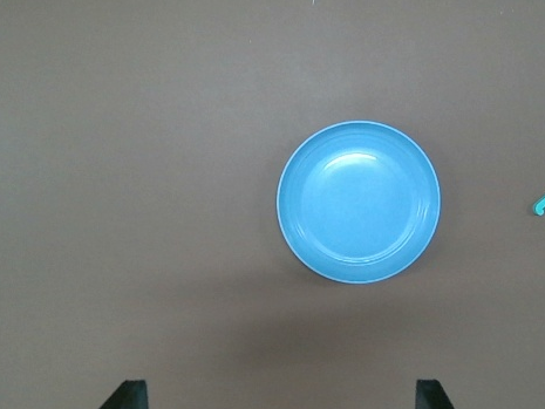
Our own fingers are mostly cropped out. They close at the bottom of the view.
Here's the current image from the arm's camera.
Query: How far forward must the end effector still travel before its fingertips draw level with the blue plate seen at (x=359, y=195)? Use mm.
Result: 408 millimetres
Query: Horizontal and vertical move so the jaws point at the blue plate? Use mm.
Result: 68 millimetres right, then 56 millimetres up
